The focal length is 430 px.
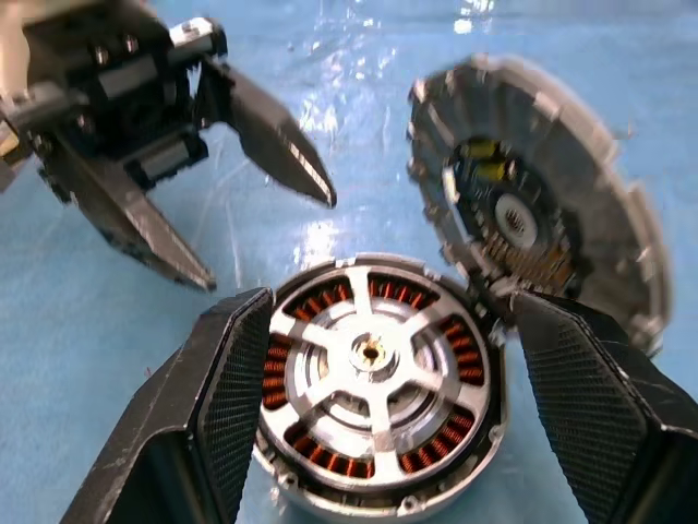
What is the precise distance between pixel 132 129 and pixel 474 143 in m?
0.120

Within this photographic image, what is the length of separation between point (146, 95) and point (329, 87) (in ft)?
0.691

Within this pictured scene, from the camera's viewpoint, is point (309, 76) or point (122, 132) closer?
point (122, 132)

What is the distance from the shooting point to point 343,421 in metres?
0.139

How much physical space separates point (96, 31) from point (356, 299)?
0.125m

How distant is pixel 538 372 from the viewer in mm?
93

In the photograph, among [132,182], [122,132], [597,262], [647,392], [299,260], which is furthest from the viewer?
[299,260]

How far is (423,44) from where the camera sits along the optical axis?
378mm

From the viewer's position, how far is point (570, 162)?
87 millimetres

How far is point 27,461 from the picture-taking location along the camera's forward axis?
0.170m

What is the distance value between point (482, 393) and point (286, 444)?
6.6 cm

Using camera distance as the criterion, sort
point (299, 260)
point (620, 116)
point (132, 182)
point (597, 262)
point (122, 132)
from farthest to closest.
point (620, 116), point (299, 260), point (122, 132), point (132, 182), point (597, 262)

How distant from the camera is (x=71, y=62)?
0.127 m

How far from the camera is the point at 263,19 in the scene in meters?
0.425

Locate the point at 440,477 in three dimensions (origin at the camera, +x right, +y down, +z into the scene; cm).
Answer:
(2.8, 6.4, 12.7)

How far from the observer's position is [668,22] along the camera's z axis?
1.288ft

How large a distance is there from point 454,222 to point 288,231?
0.110 meters

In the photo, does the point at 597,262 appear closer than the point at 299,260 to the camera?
Yes

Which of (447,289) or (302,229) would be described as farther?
(302,229)

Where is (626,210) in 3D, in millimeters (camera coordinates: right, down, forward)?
(52, -10, 79)

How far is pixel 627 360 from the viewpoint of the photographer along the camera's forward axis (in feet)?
0.223

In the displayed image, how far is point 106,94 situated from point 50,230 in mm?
156

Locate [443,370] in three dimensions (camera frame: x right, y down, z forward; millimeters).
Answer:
(34, 38, 150)
